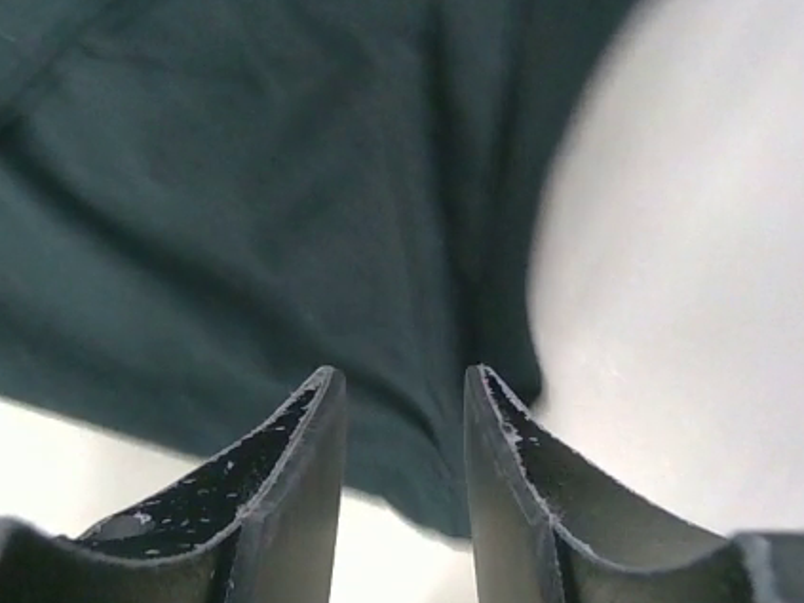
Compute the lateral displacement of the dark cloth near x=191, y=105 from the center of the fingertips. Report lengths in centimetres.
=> left: 5.9
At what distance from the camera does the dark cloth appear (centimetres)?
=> 20.3
